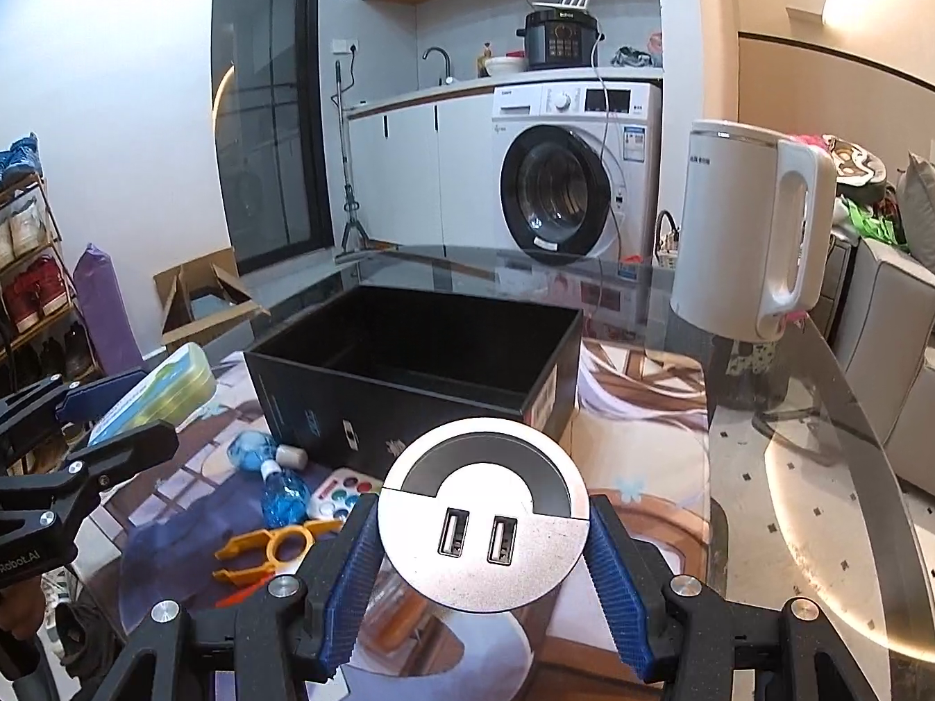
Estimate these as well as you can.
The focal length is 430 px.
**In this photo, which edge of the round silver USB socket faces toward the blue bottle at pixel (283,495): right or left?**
left

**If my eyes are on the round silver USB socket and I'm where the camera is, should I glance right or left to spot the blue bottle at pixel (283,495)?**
left

